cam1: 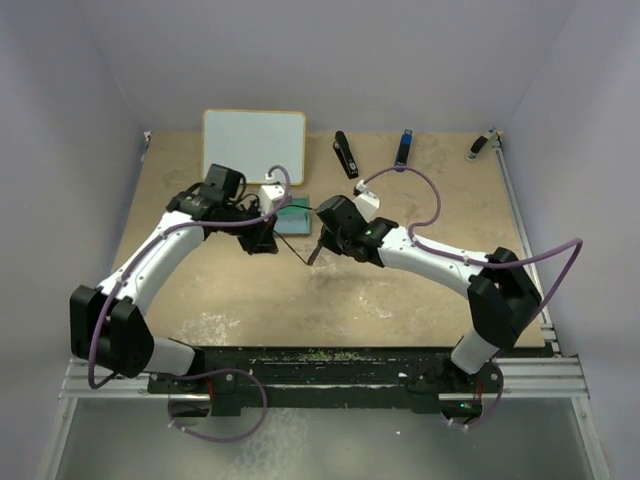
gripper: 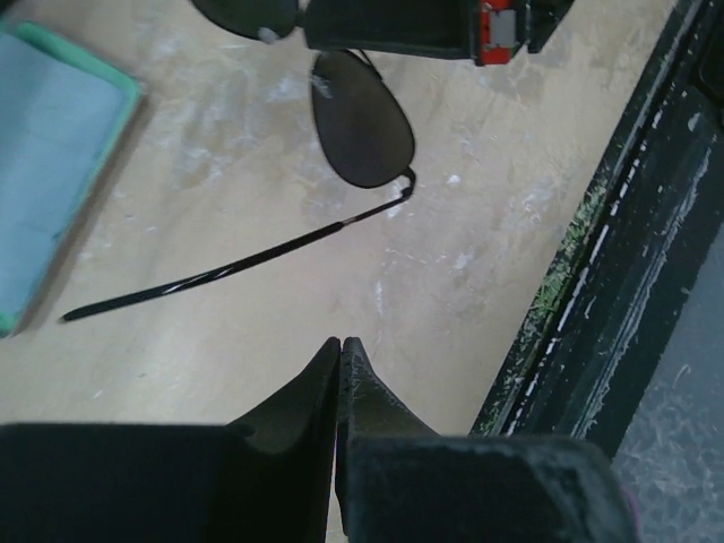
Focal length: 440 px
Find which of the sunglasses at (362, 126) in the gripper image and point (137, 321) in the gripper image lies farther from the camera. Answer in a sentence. Point (137, 321) in the gripper image sits farther back.
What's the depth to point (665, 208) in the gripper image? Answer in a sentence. I'd estimate 14.9 in.
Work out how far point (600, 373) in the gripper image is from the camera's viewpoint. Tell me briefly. About 14.6 in.
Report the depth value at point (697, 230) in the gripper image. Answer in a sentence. I'd estimate 15.2 in.
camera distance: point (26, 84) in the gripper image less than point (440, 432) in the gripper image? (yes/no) Yes.
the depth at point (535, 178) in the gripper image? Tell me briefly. Looks like 13.5 in.
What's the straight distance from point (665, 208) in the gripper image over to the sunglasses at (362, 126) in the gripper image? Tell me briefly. Close to 12.5 in.
